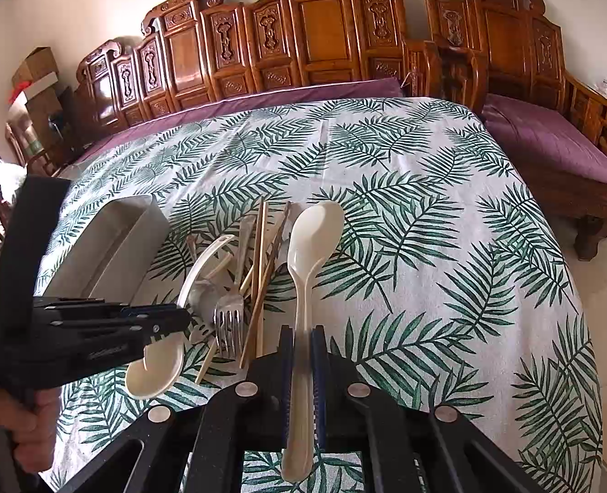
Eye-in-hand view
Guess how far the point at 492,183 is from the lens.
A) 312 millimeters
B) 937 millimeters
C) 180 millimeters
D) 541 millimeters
A)
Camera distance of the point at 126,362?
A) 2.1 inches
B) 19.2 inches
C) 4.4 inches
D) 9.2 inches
C)
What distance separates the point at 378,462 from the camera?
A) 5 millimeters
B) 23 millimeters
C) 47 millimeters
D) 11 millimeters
C)
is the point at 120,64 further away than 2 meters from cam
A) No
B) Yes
A)
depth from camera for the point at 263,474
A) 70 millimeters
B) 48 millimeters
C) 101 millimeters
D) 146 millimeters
D)
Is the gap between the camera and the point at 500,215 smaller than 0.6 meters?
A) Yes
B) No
A)
